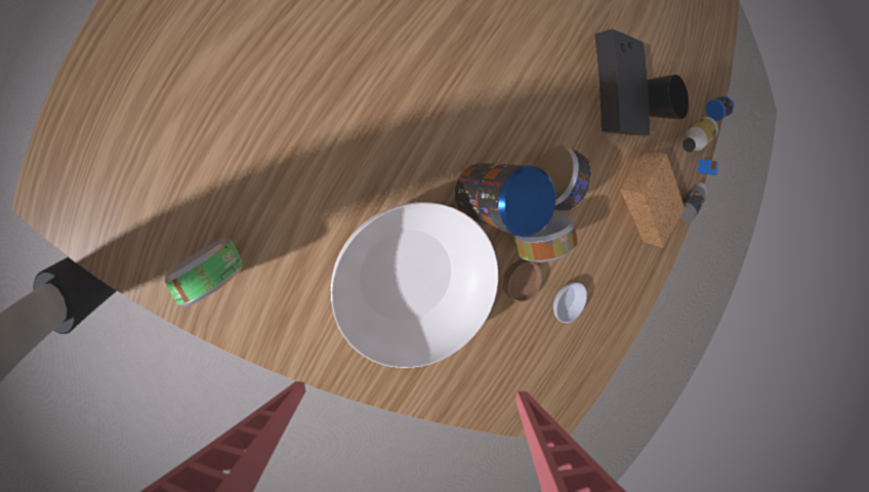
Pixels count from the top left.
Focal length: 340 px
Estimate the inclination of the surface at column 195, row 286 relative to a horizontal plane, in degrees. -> 3
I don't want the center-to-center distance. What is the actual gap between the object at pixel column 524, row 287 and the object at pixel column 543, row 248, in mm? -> 20
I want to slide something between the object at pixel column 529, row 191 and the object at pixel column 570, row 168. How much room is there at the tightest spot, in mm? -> 38
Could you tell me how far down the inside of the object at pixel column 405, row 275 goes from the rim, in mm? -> 52
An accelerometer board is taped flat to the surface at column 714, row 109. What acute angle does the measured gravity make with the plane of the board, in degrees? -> 0
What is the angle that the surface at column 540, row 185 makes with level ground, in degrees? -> 0
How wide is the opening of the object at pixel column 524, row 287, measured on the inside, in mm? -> 57
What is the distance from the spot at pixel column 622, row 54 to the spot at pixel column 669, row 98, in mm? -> 112
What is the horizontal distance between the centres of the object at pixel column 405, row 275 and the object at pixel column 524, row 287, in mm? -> 178
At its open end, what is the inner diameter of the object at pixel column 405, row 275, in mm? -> 192
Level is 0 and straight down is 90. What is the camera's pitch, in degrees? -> 64
